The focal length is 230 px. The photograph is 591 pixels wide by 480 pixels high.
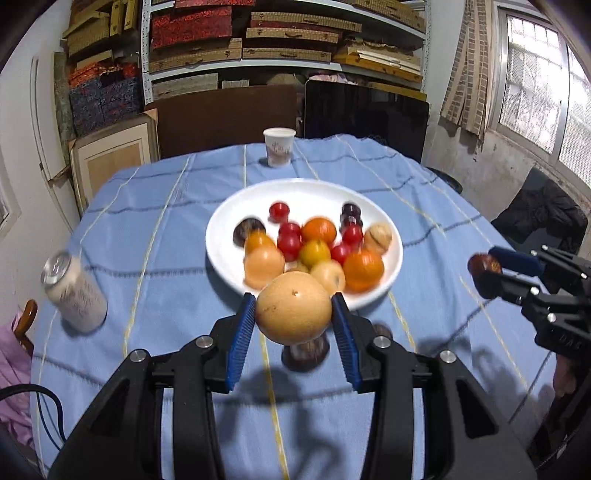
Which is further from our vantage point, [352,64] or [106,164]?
[352,64]

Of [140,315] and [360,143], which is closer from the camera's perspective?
[140,315]

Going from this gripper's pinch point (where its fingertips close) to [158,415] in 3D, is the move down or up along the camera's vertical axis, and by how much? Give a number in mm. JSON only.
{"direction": "down", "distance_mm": 25}

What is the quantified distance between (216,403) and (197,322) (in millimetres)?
90

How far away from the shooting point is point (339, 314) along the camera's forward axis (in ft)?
0.331

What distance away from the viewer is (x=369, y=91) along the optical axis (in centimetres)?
112.0

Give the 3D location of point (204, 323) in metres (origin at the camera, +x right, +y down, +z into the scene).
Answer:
(-0.093, 0.085, 0.218)

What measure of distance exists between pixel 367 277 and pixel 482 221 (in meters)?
0.389

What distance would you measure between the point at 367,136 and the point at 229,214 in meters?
1.328

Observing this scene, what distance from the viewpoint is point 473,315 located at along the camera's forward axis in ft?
0.738

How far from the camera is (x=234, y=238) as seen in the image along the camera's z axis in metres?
0.293

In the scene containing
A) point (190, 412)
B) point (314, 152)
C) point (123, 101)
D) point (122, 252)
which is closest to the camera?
point (190, 412)

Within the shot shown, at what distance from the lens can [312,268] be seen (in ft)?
0.744

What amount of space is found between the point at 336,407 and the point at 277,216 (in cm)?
25.5

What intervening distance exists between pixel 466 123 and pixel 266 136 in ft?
4.572

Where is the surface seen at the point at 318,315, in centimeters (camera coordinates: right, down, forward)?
(1.3, 3.4, 10.2)

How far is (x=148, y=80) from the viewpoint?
2.718ft

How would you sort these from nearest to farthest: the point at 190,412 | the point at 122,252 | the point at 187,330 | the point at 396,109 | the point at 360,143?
the point at 190,412
the point at 187,330
the point at 122,252
the point at 360,143
the point at 396,109

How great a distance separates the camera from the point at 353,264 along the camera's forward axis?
229 mm

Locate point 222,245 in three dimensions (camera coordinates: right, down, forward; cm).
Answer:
(-8.8, 0.2, 27.6)

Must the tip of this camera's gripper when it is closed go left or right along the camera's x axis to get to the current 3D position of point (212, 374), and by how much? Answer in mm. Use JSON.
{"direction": "left", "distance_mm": 26}

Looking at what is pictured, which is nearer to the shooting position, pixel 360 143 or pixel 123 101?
pixel 360 143

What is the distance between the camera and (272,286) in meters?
0.110

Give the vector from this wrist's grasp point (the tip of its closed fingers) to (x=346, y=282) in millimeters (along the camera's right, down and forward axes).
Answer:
(58, 6, 104)

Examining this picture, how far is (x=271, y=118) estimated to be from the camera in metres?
1.179

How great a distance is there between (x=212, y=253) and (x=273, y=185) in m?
0.175

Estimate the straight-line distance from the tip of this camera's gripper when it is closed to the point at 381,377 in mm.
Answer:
76
